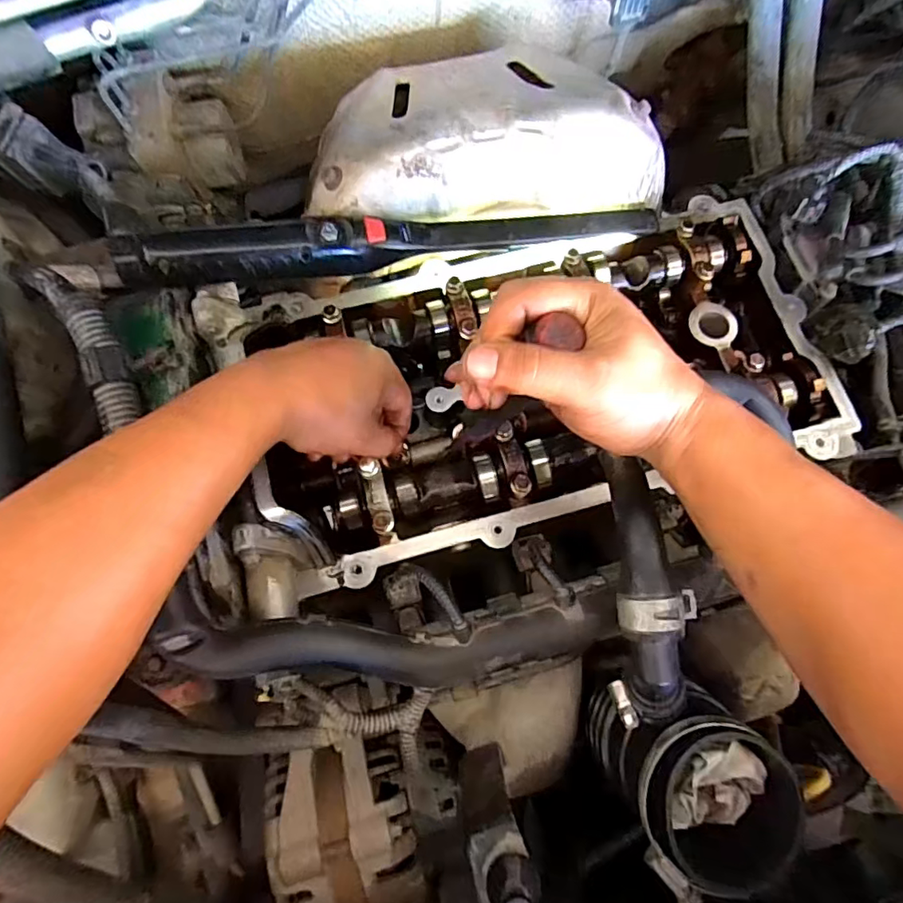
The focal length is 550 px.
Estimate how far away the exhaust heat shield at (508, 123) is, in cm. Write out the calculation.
Opposite edges: (310, 172), (663, 149)
Actual span ≈ 26.8 cm
Span in pixels = √((663 - 310)² + (172 - 149)²) = 354 px
Distance = focal length · actual span / span in pixels = 550 · 26.8 / 354 = 41.6 cm
